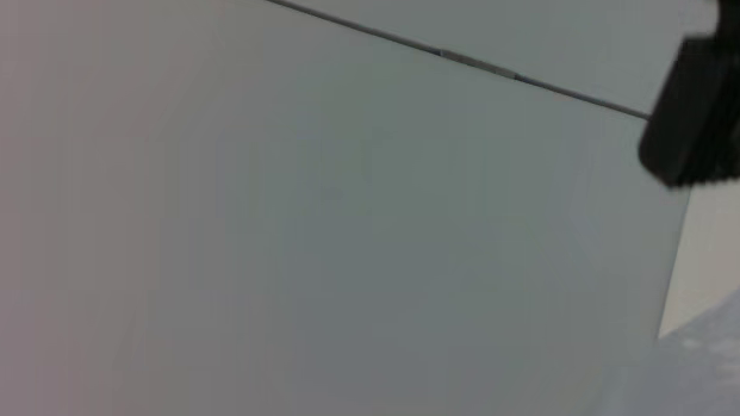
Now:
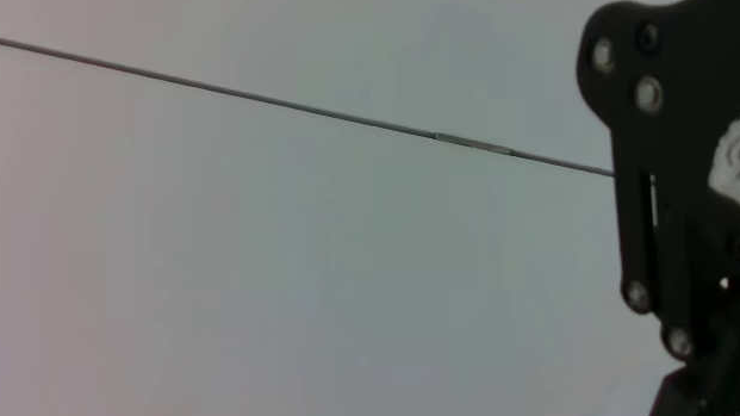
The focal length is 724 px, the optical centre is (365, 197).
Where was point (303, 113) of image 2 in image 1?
[305, 17]
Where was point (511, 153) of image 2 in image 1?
[516, 77]
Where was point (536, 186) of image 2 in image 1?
[538, 113]
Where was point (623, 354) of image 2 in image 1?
[607, 287]
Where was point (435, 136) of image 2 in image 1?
[440, 53]
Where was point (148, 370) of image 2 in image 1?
[130, 263]
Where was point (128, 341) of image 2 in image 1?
[111, 233]
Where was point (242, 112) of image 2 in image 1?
[242, 10]
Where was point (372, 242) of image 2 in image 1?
[366, 156]
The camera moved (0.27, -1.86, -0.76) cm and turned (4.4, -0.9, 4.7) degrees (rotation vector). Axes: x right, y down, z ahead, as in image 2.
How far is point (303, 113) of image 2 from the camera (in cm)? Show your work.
In image 1: (305, 17)
Lens distortion: small
Without the rotation = (305, 17) rotated by (-4.4, 0.9, -4.7) degrees = (305, 80)
Parallax in y = 80 - 113 = -33 px
Pixels from centre = 80 - 197 = -117 px
Depth = (focal length · move down - pixels from centre · move ahead) / parallax = (724 · (-1.86) - (-117) · (-0.76)) / (-33) = (-1346.64 - 88.92) / (-33) = -1435.56 / (-33) = 43.5 cm
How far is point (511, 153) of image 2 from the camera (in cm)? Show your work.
In image 1: (516, 77)
Lens distortion: small
Without the rotation = (516, 77) rotated by (-4.4, 0.9, -4.7) degrees = (518, 121)
Parallax in y = 121 - 153 = -32 px
Pixels from centre = 121 - 197 = -76 px
Depth = (focal length · move down - pixels from centre · move ahead) / parallax = (724 · (-1.86) - (-76) · (-0.76)) / (-32) = (-1346.64 - 57.76) / (-32) = -1404.4 / (-32) = 43.9 cm
